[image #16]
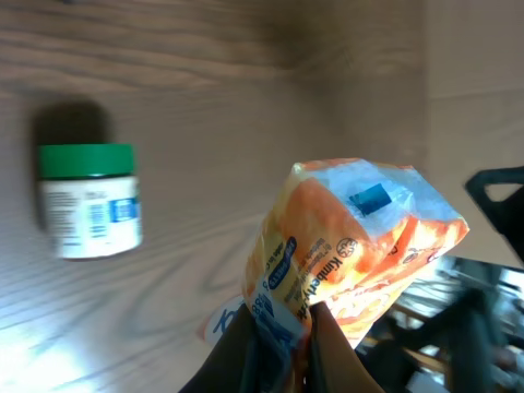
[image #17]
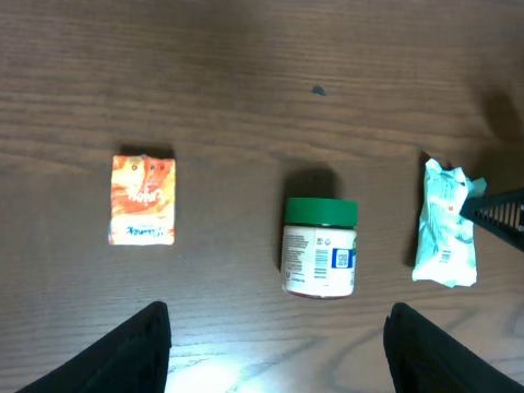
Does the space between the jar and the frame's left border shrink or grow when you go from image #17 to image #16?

shrink

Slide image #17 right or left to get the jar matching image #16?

left

